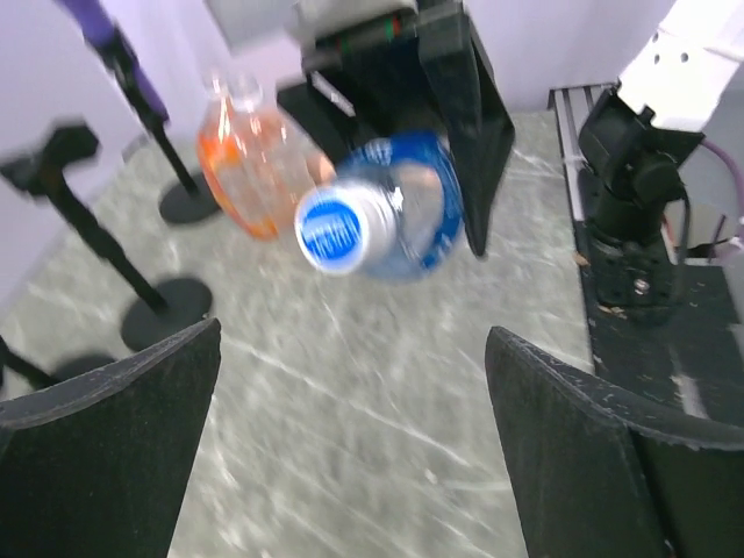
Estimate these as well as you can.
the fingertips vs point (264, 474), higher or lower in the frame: higher
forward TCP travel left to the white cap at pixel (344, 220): 1.4 inches
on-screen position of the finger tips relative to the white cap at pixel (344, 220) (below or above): below
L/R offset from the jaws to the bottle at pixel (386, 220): right by 0.4 inches
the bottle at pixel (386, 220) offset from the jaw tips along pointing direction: 1.8 inches
